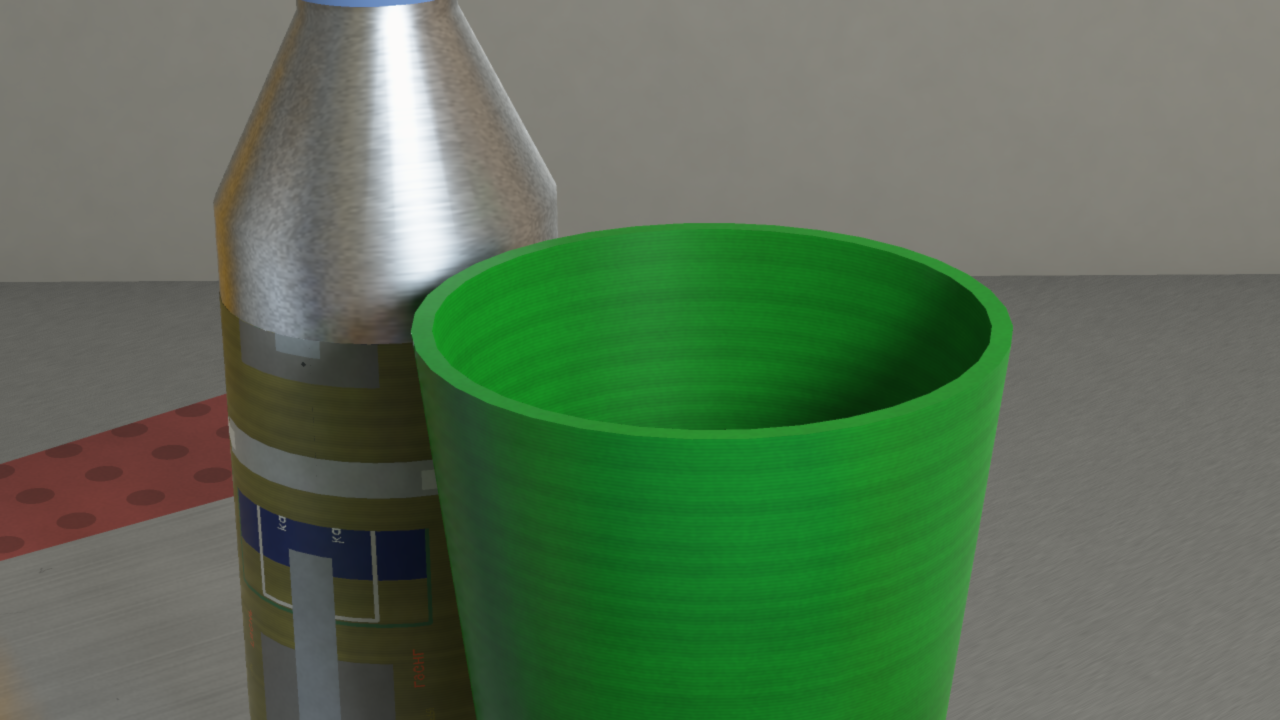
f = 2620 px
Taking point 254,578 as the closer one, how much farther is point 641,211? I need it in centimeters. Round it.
229 centimetres
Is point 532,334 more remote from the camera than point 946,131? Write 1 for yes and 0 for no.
0
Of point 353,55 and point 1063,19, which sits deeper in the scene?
point 1063,19
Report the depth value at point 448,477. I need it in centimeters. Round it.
37 centimetres
